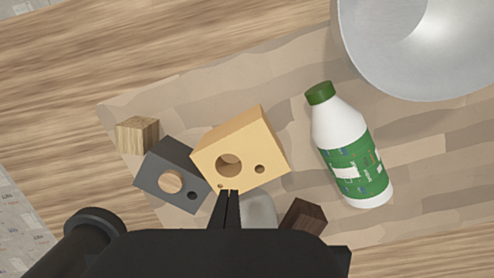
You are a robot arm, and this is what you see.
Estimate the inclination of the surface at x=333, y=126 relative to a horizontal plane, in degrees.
Around 31 degrees.

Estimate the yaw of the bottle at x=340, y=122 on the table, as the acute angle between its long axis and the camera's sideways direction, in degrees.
Around 59 degrees.

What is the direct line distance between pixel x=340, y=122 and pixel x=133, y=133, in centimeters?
Around 22.2 cm.

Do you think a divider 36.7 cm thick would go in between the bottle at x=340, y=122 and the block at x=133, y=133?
No.

